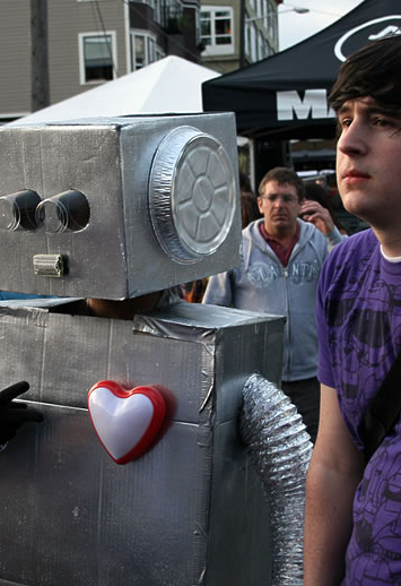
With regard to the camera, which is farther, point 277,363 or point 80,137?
point 277,363

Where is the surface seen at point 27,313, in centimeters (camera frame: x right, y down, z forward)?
(-46, 6, 222)

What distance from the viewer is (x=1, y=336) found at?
2.25m

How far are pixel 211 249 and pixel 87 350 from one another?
1.35ft

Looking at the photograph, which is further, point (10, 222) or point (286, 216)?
point (286, 216)

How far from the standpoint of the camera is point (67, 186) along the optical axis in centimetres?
203

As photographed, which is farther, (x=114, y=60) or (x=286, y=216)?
(x=114, y=60)

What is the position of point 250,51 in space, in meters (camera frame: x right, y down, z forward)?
(3.32, -16.17, 57.53)

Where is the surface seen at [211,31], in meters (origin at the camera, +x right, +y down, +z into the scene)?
(0.68, -16.00, 52.42)

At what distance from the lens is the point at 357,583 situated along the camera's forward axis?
1.49 metres

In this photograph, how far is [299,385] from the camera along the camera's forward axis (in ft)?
13.8

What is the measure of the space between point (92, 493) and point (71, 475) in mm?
73

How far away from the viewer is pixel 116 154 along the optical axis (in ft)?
6.33

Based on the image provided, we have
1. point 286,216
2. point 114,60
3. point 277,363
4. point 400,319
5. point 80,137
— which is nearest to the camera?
point 400,319

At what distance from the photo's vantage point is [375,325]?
157 cm

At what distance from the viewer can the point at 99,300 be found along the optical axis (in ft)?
7.69

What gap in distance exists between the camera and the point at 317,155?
2164 centimetres

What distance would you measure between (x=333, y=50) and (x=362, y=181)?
16.4 feet

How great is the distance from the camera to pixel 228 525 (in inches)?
82.4

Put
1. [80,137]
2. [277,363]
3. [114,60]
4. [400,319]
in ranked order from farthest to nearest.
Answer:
[114,60] > [277,363] > [80,137] > [400,319]

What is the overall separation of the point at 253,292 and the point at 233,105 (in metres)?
2.52

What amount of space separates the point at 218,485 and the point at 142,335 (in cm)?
40

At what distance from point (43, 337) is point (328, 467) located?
853 mm
